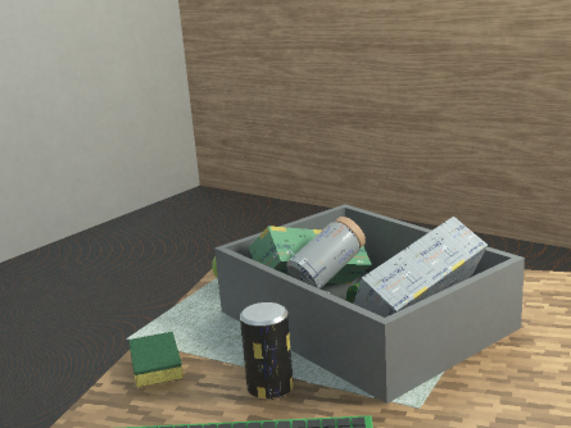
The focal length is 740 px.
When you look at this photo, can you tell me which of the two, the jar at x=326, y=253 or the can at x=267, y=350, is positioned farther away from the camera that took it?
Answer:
My answer is the jar.
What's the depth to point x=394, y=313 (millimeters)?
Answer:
Roughly 981 mm.
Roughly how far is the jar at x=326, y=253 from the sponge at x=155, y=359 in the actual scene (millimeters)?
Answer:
Estimated: 306 mm.
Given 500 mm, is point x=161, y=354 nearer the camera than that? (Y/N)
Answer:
N.
